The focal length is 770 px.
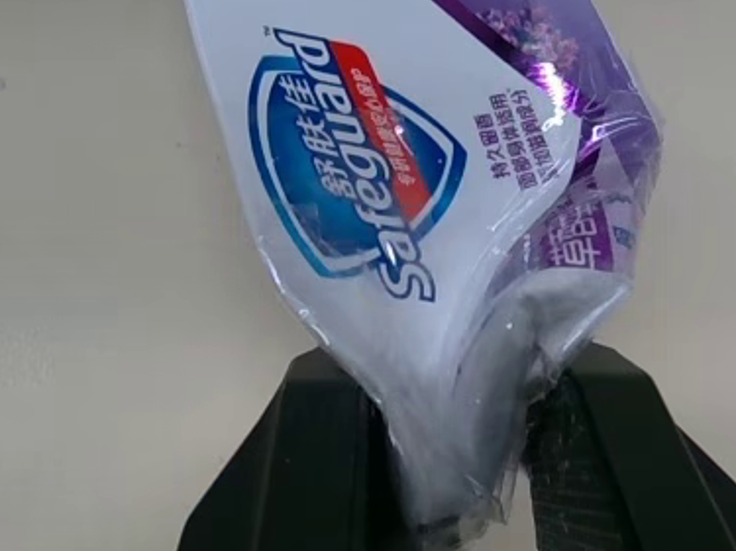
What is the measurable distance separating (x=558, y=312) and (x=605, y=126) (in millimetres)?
33

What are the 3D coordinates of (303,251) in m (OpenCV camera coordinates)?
(-0.007, -0.003, 0.088)

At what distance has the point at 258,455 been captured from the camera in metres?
0.067

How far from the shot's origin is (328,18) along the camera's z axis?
11.0 centimetres

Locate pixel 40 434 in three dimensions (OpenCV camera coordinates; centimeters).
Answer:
(-5.3, 2.6, 12.2)

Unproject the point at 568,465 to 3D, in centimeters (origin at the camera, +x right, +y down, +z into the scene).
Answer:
(1.9, 1.8, 7.4)

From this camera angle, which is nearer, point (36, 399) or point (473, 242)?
point (473, 242)

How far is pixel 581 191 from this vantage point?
96 millimetres

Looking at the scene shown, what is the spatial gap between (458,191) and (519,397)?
0.027m

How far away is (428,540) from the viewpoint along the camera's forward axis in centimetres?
7.7

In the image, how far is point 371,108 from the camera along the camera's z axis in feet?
0.335

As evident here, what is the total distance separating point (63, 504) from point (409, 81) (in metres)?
0.083

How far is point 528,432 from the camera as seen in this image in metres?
0.083

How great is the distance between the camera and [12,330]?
0.416 ft

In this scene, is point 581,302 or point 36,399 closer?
point 581,302

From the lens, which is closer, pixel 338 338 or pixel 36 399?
pixel 338 338

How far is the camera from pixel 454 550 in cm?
7.9

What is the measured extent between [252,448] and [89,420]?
2.64 inches

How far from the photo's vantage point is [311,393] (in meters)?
0.074

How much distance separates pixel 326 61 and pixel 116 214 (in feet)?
0.175
